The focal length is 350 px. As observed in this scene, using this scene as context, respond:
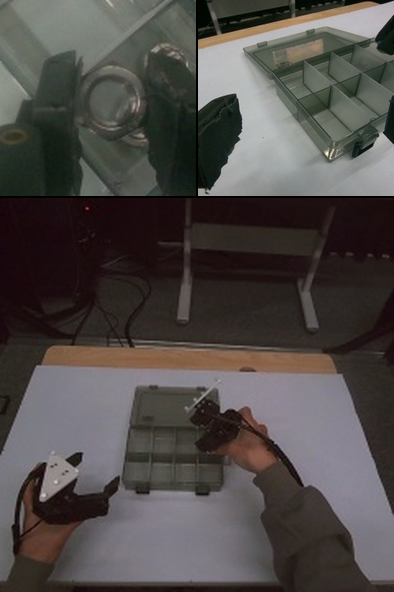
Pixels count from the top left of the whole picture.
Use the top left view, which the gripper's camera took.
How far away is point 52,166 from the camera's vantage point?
3.08 inches

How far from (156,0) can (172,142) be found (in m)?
0.098

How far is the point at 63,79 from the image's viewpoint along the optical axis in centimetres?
8.8

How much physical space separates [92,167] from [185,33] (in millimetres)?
74

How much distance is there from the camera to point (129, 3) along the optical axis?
0.159 metres

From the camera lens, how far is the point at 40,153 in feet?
0.223

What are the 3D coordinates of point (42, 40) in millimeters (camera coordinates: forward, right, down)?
(156, -25, -26)

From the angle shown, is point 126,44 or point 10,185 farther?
point 126,44

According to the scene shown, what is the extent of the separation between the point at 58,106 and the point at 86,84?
0.026 m

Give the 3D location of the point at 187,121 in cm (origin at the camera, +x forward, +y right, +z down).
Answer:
(7.5, 1.8, 0.5)

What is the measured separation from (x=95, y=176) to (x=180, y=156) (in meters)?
0.085

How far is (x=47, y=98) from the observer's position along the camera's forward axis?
3.14 inches

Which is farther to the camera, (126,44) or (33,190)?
(126,44)

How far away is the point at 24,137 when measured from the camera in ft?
0.237

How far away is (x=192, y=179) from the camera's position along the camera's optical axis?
8.0cm

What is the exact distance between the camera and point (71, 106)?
0.079 meters

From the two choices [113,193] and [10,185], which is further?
[113,193]

